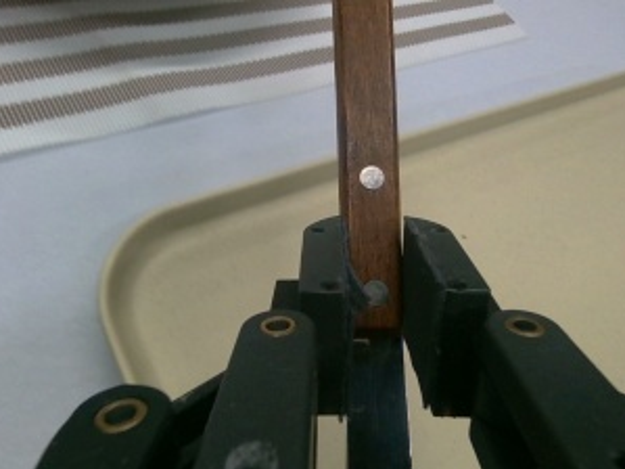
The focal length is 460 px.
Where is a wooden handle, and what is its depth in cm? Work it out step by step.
Position in the image: (373, 260)
Edges: (338, 166), (395, 163)
Span in the image = √((395 − 338)² + (166 − 163)²) = 57 px
True span ≈ 1.3 cm
Distance from the camera = focal length × true span / span in the image = 460 × 1.3 / 57 = 10.5 cm
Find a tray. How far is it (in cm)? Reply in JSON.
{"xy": [596, 193], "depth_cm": 24.7}
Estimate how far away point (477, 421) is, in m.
0.078
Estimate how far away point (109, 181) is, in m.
0.172
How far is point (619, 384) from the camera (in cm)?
19.1
